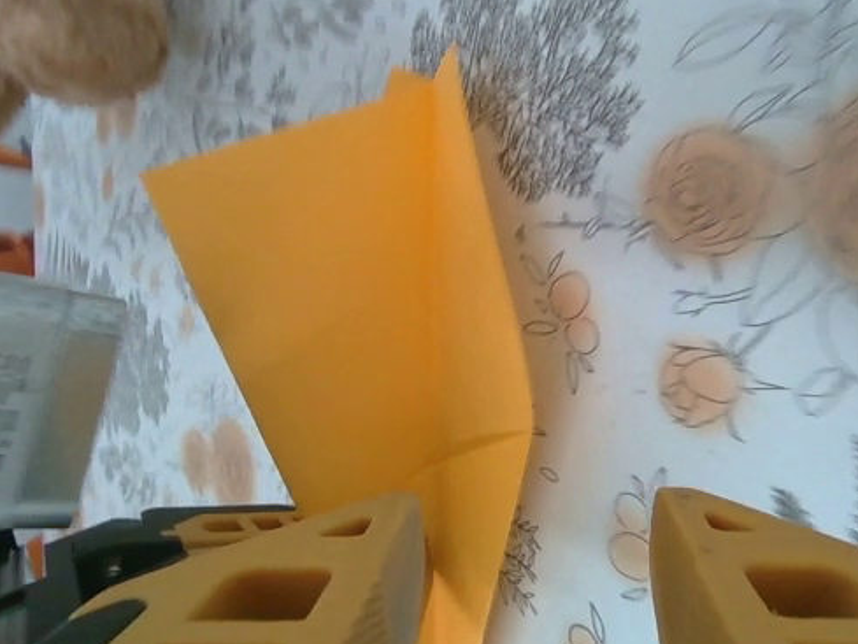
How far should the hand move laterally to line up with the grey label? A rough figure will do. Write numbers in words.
Left: nine centimetres.

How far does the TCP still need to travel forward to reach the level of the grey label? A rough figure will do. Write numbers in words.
Three centimetres.

